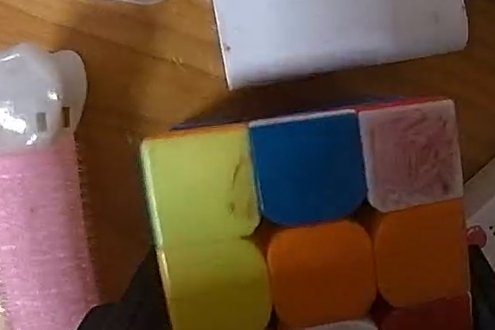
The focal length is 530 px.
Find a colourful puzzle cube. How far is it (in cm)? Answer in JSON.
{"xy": [310, 242], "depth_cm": 8.7}
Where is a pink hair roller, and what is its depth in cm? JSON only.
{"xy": [17, 101], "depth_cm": 10.2}
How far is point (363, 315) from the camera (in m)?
0.09
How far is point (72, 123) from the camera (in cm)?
11.6
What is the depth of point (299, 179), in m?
0.09
